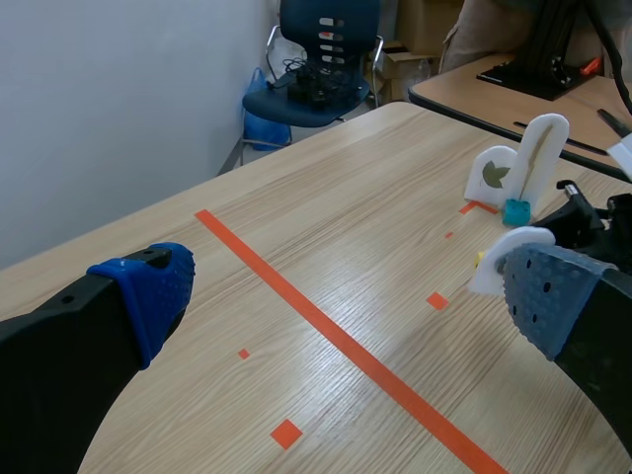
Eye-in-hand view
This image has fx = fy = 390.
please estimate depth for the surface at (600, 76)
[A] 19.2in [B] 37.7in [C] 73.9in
B
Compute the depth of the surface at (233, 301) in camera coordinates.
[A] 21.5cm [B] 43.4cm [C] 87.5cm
B
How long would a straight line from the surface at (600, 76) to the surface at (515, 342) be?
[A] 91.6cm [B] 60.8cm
A
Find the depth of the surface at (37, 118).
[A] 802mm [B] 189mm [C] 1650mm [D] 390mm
A
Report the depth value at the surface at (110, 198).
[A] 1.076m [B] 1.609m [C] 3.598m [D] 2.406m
A
